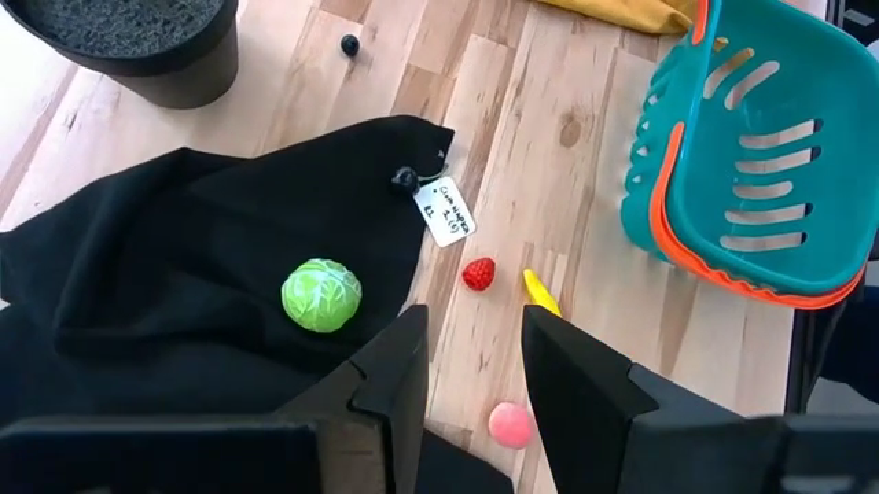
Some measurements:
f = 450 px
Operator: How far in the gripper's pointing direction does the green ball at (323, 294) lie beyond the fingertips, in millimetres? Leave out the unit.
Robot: 163
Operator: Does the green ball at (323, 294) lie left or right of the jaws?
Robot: left
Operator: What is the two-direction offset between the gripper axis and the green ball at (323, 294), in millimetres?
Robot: left by 87 / down by 69
